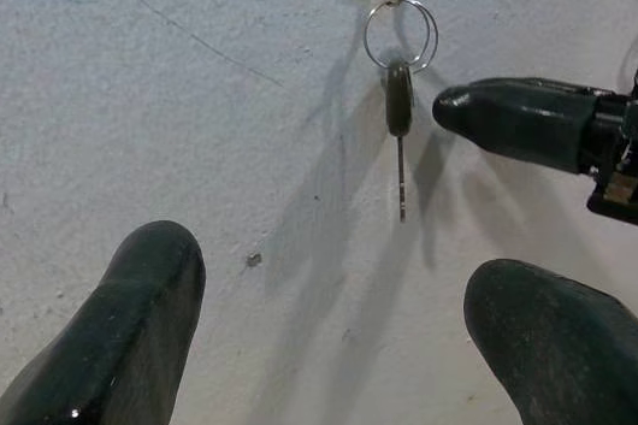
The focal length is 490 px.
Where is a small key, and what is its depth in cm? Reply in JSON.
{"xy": [397, 75], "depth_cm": 22.3}
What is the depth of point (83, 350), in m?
0.062
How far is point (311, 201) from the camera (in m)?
0.232
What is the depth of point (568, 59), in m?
0.269
